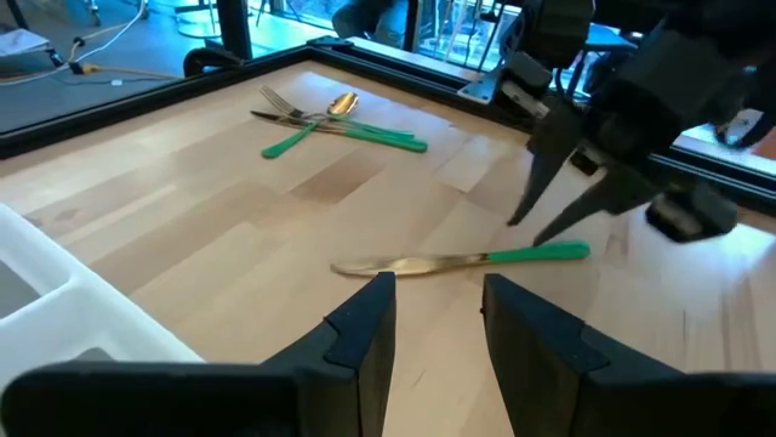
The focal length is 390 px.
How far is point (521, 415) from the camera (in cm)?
7.8
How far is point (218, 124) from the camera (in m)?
0.475
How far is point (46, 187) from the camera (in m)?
0.352
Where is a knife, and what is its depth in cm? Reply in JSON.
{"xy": [461, 257], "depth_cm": 33.4}
